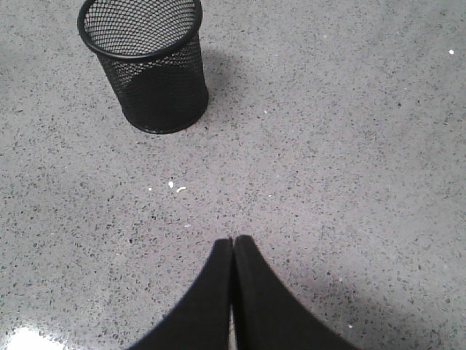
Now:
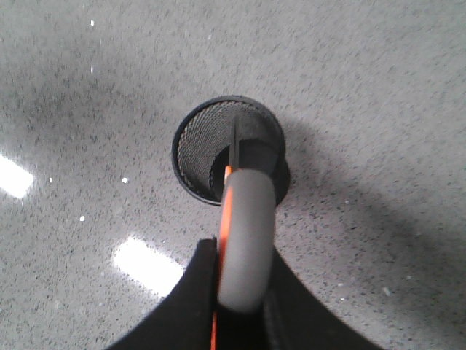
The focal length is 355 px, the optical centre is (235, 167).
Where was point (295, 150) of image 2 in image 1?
[213, 73]
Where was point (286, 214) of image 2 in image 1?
[207, 128]
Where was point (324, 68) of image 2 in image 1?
[234, 10]
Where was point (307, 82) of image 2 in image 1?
[219, 20]
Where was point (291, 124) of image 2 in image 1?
[207, 51]
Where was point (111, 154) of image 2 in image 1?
[1, 87]
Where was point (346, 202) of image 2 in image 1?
[266, 111]
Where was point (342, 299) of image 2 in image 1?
[270, 196]
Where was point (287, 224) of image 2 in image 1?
[209, 136]
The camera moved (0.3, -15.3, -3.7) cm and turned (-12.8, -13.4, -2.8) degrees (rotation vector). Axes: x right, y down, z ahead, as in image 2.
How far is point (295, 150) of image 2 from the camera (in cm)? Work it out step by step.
Same point in image 1: (213, 73)
Lens distortion: small
Without the rotation = (213, 73) rotated by (12.8, 13.4, 2.8) degrees = (306, -20)
Parallax in y = -20 - 150 = -170 px
Pixels from centre = -20 - 167 = -187 px
Depth = (focal length * move down - pixels from centre * move ahead) / parallax = (355 * (-15.3) - (-187) * (-3.7)) / (-170) = (-5431.5 - 691.9) / (-170) = -6123.4 / (-170) = 36.0 cm
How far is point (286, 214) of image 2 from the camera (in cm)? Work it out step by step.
Same point in image 1: (207, 128)
Lens distortion: small
Without the rotation = (207, 128) rotated by (12.8, 13.4, 2.8) degrees = (296, 44)
Parallax in y = 44 - 214 = -170 px
Pixels from centre = 44 - 167 = -123 px
Depth = (focal length * move down - pixels from centre * move ahead) / parallax = (355 * (-15.3) - (-123) * (-3.7)) / (-170) = (-5431.5 - 455.1) / (-170) = -5886.6 / (-170) = 34.6 cm
